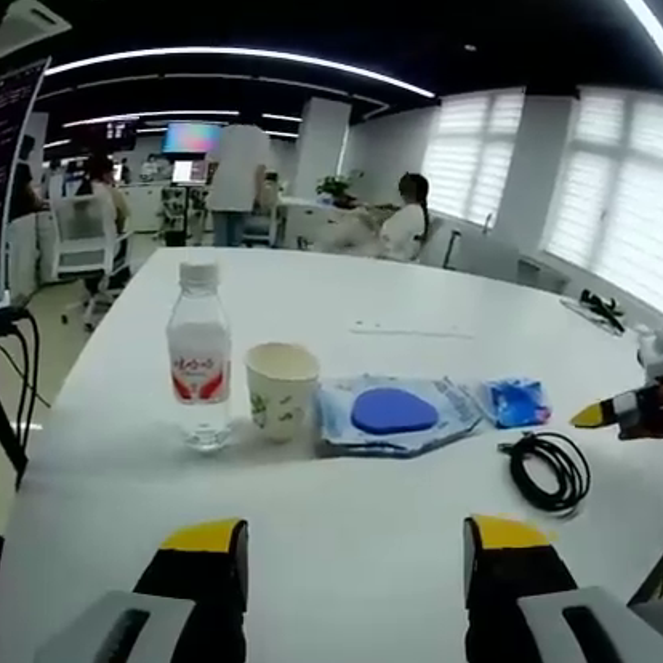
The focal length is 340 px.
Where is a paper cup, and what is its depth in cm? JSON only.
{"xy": [282, 389], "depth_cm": 29.4}
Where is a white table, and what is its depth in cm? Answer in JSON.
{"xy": [361, 519], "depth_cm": 27.4}
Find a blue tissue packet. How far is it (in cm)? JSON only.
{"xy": [514, 401], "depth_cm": 47.7}
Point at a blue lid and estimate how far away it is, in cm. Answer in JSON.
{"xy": [389, 413], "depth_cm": 39.3}
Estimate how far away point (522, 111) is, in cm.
249.9
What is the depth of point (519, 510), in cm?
30.8
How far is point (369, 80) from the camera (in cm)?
377.2
